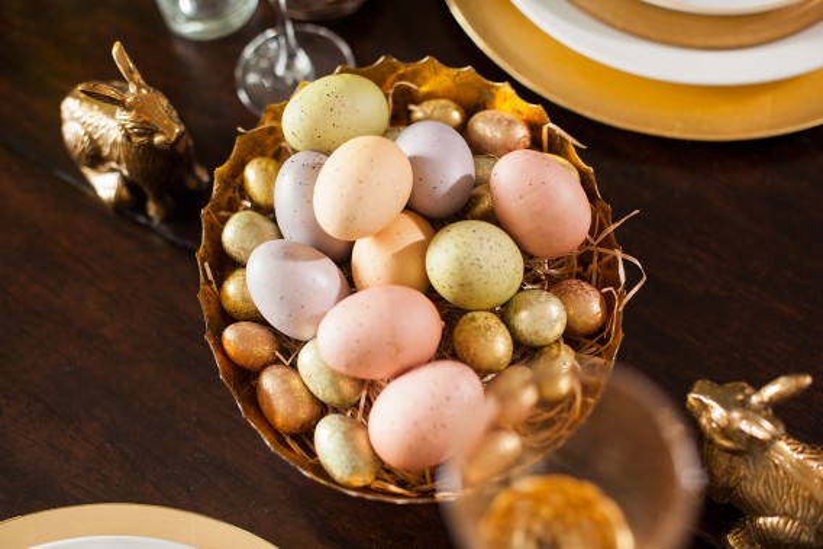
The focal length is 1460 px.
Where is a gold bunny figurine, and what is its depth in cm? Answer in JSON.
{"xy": [129, 141], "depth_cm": 77.4}
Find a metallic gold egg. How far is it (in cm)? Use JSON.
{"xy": [326, 378], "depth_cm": 69.3}
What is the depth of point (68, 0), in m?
0.888
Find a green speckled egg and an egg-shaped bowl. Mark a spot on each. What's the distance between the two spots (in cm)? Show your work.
Green speckled egg: pixel (333, 112), depth ≈ 73.6 cm
Egg-shaped bowl: pixel (539, 274), depth ≈ 73.7 cm
Difference across the image ≈ 13.2 cm
Depth difference = 73.7 − 73.6 = 0.1 cm
Total distance = √(difference across the image² + depth difference²) = √(13.2² + 0.1²) = 13.2 cm
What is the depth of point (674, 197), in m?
0.794
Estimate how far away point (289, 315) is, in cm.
70.2
